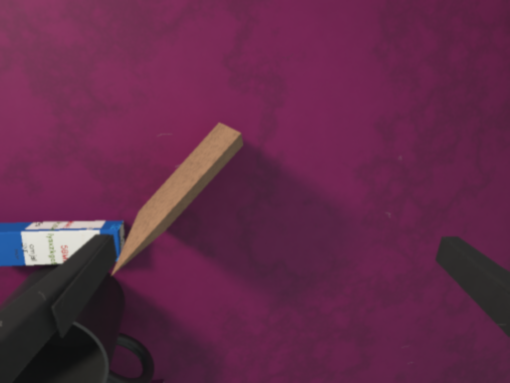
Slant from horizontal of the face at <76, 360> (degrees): 88°
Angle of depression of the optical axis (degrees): 70°
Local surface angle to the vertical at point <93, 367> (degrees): 1°
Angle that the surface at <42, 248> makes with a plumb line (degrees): 90°
